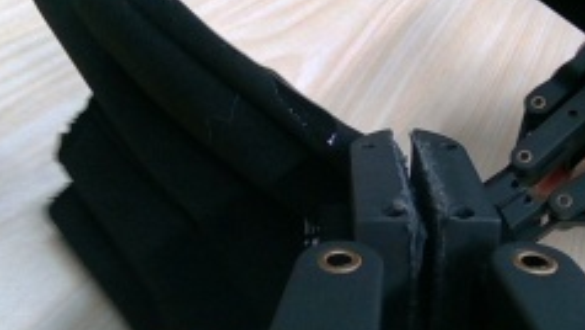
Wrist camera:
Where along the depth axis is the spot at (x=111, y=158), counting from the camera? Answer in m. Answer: 0.174
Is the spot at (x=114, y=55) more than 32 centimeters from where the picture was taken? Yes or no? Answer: no
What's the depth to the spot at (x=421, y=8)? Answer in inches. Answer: 12.3
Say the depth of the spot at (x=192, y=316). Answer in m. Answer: 0.142
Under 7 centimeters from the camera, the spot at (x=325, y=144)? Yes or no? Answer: no
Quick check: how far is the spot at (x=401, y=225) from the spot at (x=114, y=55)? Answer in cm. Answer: 9.4
